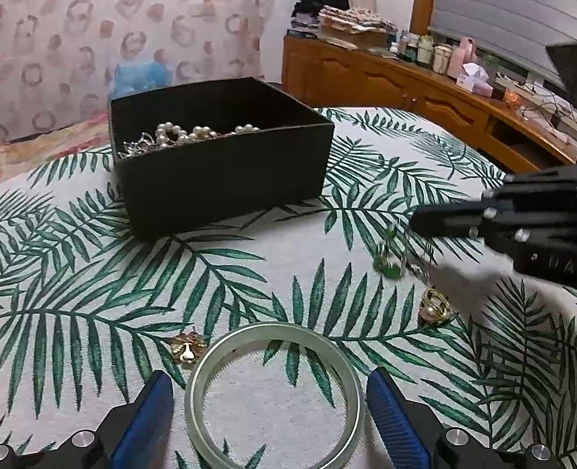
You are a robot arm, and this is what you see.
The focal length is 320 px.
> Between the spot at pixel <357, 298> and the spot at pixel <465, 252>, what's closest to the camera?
the spot at pixel <357, 298>
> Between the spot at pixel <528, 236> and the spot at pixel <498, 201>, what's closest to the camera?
the spot at pixel <528, 236>
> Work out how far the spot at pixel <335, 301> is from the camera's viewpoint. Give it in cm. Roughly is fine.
approx. 16cm
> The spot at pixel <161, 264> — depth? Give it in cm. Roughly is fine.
approx. 16cm
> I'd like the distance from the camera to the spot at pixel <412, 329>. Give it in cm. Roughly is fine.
approx. 15cm
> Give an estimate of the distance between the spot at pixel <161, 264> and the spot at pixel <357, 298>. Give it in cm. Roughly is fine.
approx. 11cm
